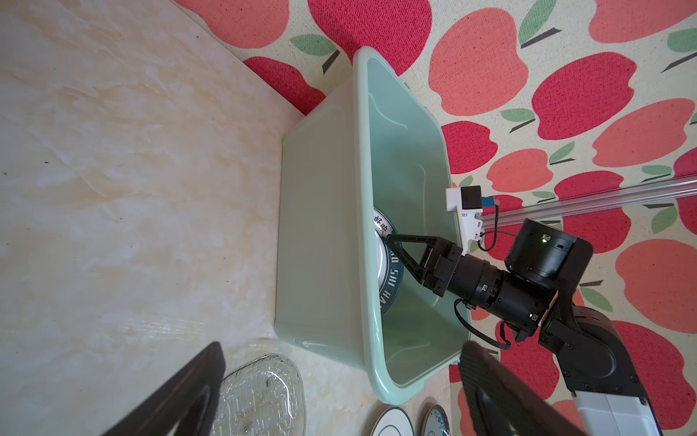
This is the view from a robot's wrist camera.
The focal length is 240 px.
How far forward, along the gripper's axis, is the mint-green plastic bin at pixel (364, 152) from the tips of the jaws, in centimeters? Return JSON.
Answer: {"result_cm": 18.7}
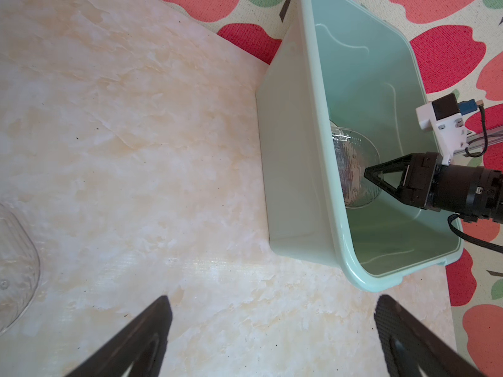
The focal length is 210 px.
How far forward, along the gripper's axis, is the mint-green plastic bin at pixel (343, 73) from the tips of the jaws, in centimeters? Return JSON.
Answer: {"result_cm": 41.1}
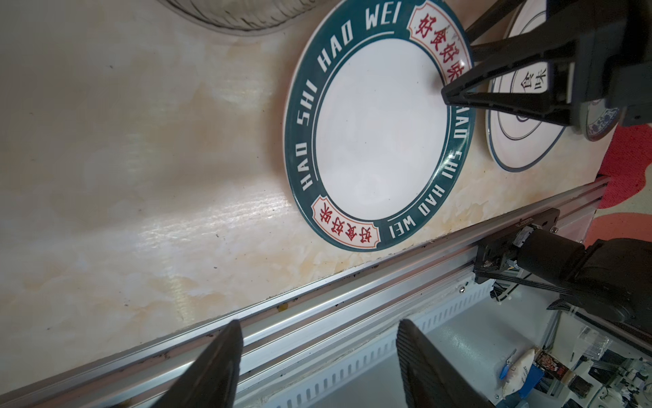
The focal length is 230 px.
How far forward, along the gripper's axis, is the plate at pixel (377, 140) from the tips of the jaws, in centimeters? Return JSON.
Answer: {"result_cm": 13.0}
